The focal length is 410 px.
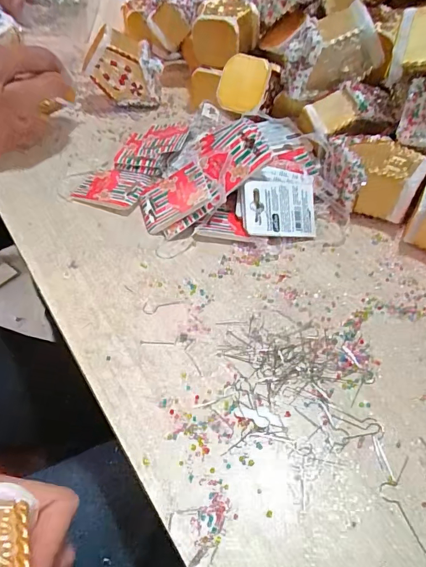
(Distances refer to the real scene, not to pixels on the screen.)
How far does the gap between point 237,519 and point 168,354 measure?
0.10 metres

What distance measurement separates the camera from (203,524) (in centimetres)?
19.2

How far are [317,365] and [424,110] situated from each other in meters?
0.24

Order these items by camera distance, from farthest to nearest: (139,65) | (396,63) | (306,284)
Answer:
(139,65) > (396,63) > (306,284)

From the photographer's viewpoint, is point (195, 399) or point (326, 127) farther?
point (326, 127)

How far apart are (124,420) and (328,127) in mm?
295

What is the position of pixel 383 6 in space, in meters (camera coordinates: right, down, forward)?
(0.173, -0.282, 0.428)

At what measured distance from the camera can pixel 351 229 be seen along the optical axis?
0.34 m

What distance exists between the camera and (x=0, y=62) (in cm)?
33.5

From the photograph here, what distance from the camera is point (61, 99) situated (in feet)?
1.29

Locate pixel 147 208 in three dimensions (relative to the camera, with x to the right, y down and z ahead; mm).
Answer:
(-55, -62, 343)

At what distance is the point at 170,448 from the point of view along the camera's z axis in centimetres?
21.6

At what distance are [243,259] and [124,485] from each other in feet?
0.61

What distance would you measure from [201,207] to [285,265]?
0.259 feet

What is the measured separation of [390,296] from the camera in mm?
294

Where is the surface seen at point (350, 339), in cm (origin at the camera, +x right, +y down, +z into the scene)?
(9.0, 3.7, 26.8)

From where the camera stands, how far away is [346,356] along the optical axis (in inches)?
10.19

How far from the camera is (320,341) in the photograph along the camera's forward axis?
0.27 metres

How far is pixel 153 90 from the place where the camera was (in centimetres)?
45.2

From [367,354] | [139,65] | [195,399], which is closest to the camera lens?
[195,399]

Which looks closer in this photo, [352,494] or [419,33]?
[352,494]

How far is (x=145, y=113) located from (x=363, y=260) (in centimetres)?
29.7
